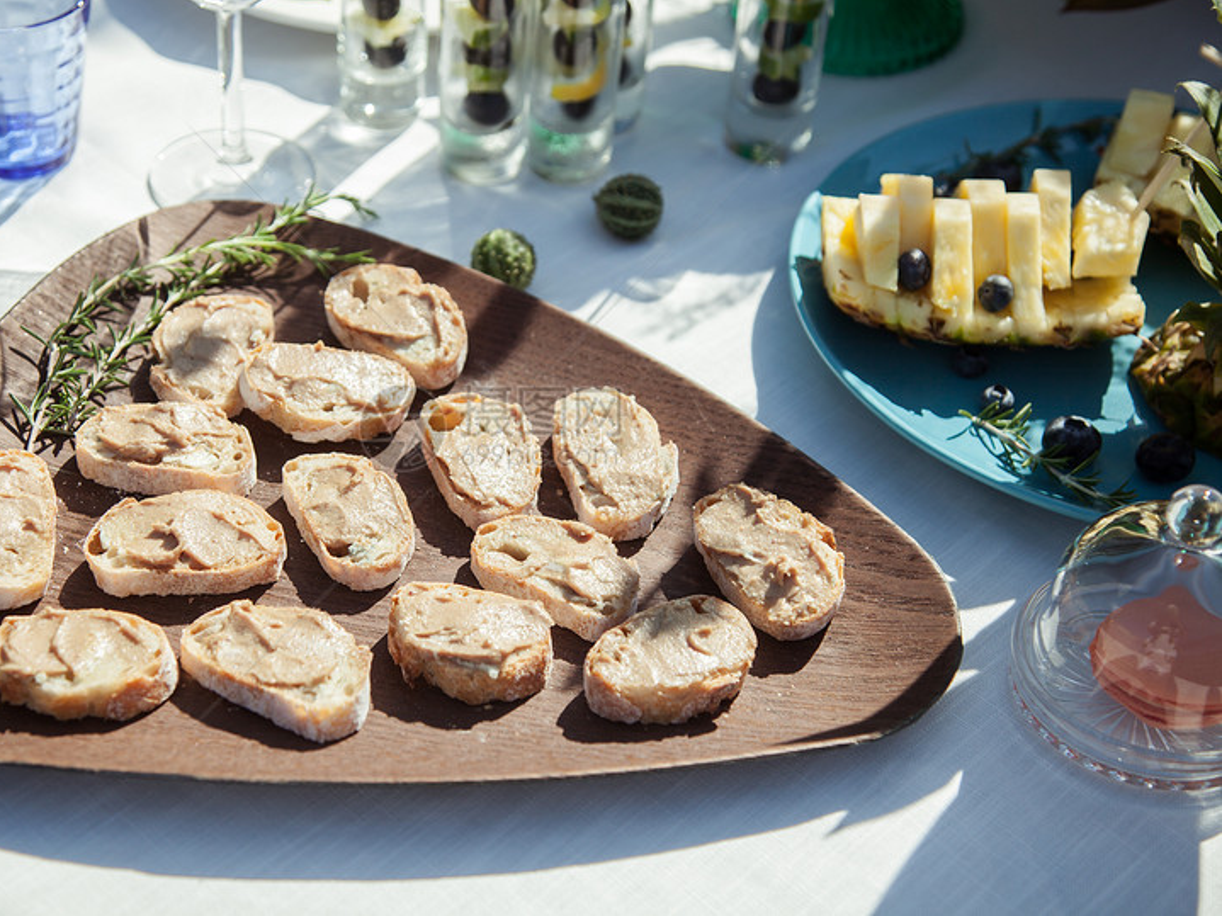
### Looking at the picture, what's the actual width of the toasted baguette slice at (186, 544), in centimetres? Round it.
4

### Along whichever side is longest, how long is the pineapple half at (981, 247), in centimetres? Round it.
13

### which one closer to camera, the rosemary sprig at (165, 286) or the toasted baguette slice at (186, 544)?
toasted baguette slice

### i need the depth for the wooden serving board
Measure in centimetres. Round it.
70

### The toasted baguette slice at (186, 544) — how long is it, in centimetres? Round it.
7

